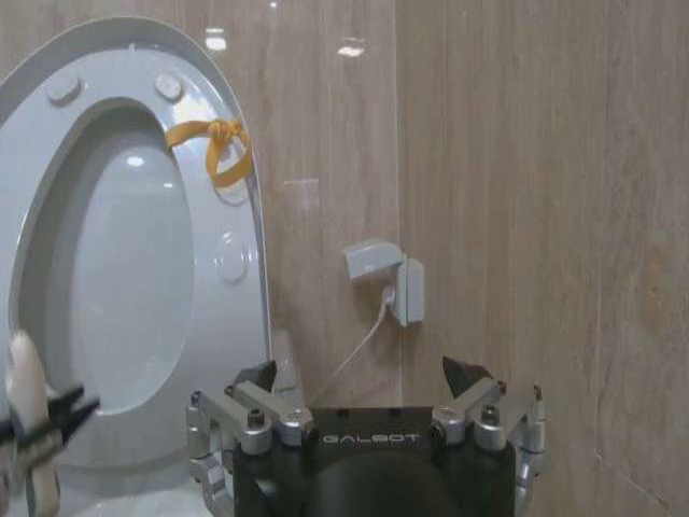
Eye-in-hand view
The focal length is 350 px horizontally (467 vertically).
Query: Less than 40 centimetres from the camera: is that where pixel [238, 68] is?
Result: No.
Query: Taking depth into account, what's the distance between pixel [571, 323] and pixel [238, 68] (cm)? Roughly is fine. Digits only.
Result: 68
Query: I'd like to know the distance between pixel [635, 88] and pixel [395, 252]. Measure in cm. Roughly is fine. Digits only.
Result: 45
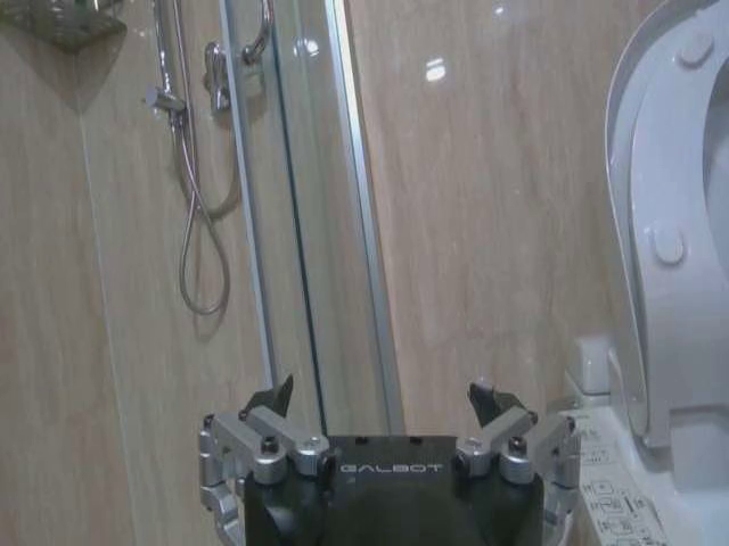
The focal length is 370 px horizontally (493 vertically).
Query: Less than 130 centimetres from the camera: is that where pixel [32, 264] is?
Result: Yes.
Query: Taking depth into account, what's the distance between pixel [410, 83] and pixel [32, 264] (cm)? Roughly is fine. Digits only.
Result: 102
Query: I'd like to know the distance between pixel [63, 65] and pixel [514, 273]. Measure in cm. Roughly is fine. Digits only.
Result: 131
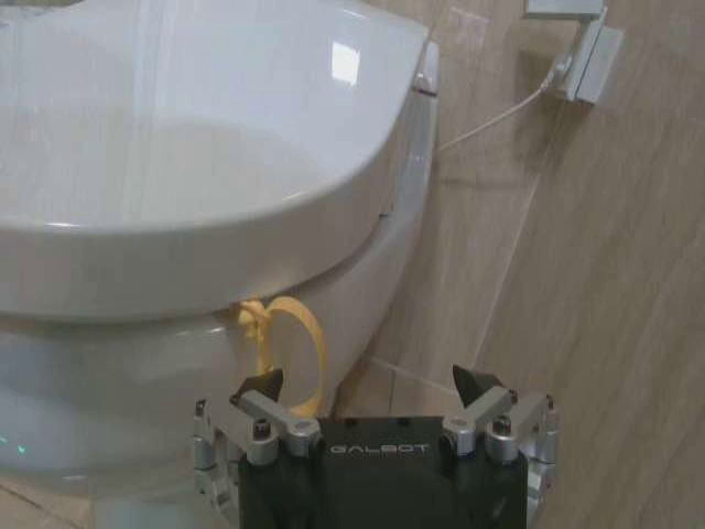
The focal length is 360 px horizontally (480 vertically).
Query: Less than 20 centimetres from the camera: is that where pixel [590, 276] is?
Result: No.
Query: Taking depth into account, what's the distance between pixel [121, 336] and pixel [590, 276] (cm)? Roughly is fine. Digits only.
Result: 52
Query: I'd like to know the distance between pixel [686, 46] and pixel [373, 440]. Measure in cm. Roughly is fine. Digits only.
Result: 52
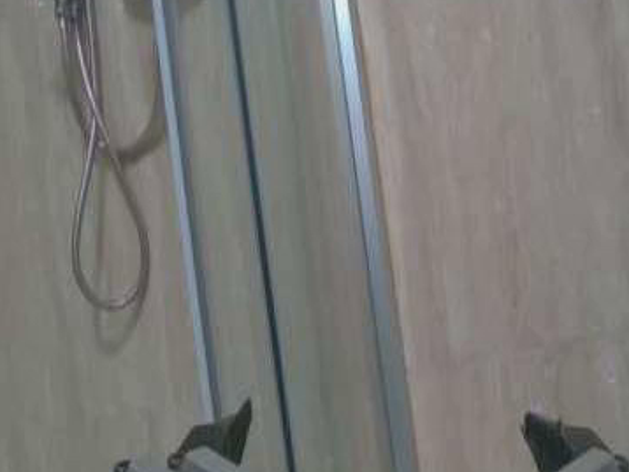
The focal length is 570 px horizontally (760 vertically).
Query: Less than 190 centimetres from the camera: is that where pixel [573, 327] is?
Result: Yes.
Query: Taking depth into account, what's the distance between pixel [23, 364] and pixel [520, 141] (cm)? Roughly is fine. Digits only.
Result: 93
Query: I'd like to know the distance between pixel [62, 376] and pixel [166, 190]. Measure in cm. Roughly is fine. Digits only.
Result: 34
